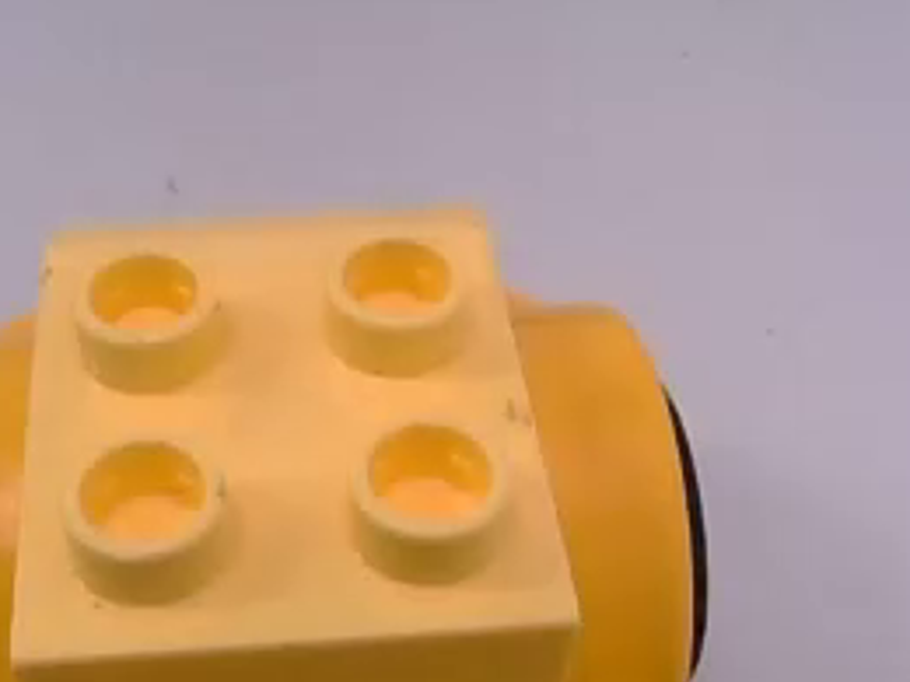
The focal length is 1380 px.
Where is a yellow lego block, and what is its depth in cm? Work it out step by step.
Location: (299, 589)
Edge pixels: (20, 527), (551, 491)
Size in pixels = sqrt((551 - 20)^2 + (527 - 491)^2) = 532 px
Real size ≈ 3.1 cm
Depth = focal length * real size / size in pixels = 1380 * 3.1 / 532 = 8.0 cm
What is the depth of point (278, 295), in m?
0.090
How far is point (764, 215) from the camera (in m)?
0.157
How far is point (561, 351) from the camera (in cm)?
10.1
